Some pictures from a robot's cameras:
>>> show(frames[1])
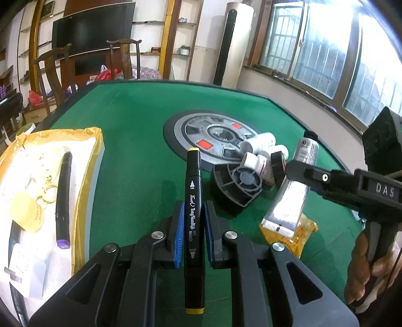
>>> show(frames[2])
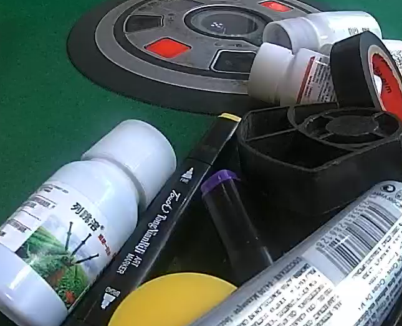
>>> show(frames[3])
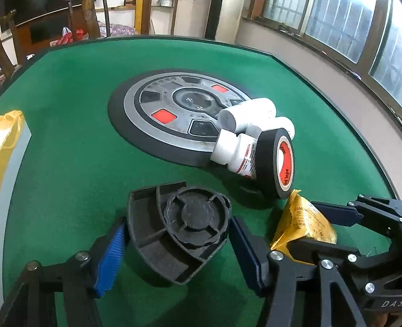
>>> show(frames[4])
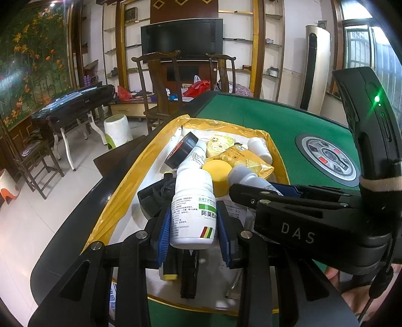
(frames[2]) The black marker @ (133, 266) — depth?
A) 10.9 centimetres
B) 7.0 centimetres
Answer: A)
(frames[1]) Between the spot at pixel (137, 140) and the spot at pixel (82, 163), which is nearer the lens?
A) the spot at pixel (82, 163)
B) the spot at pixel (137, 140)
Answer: A)
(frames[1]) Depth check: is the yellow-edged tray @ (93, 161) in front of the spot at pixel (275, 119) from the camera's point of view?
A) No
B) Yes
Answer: B)
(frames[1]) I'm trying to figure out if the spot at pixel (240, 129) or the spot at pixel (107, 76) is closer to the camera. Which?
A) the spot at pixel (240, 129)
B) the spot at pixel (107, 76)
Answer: A)
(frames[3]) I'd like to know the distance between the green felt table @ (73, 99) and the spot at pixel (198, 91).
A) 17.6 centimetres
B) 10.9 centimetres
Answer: A)
